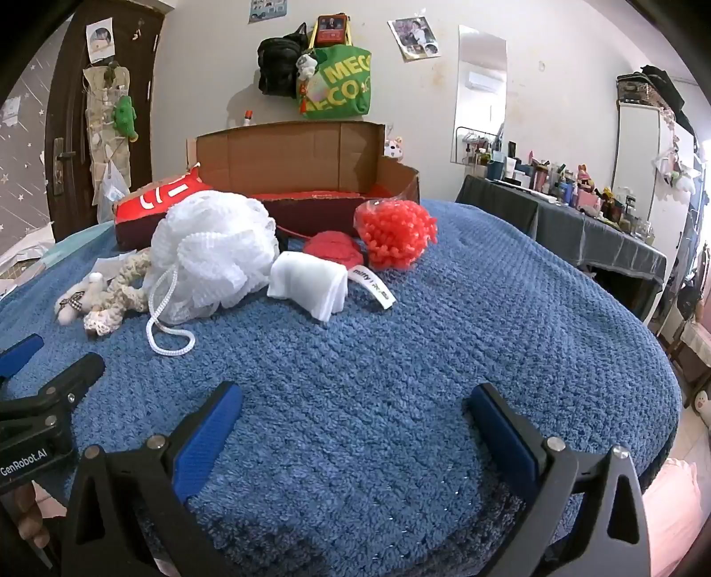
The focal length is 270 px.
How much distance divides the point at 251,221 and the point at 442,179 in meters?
1.388

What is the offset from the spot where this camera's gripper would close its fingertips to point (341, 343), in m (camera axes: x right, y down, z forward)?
(-0.008, -0.019, 0.004)

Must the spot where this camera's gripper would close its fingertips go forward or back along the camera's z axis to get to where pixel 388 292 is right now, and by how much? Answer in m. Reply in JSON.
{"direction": "forward", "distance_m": 0.033}

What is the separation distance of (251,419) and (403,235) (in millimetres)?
142

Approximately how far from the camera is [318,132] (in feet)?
1.331

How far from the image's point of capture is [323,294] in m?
0.141

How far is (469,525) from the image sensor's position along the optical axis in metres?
0.059

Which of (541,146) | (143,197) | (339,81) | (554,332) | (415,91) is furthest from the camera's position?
(541,146)

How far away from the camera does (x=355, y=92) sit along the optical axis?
91.6 centimetres

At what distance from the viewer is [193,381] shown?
0.103 metres

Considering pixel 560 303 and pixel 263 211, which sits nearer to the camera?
pixel 263 211

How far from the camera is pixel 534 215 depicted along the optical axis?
0.709 metres

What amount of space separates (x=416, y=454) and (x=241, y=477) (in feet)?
0.196

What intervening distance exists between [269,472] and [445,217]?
0.386m

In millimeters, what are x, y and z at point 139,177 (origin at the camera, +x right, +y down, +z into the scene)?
(-1240, -751, 1055)

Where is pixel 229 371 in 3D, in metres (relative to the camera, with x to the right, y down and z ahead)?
(-0.057, 0.029, 0.112)

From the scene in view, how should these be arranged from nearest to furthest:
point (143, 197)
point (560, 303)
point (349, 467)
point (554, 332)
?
1. point (349, 467)
2. point (554, 332)
3. point (560, 303)
4. point (143, 197)

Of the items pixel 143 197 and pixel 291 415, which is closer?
pixel 291 415

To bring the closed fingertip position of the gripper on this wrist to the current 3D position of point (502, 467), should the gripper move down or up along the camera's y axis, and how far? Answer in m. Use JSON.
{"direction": "down", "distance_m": 0.018}

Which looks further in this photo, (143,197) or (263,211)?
(143,197)

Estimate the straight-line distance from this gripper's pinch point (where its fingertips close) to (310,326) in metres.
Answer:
0.040

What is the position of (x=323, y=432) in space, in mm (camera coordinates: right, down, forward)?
(-12, 45, 90)

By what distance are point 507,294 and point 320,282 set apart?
0.137 m

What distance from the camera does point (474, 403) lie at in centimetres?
9.7

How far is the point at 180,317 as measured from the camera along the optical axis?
0.136 m

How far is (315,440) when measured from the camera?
0.087 m

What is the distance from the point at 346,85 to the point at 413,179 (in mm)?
1073
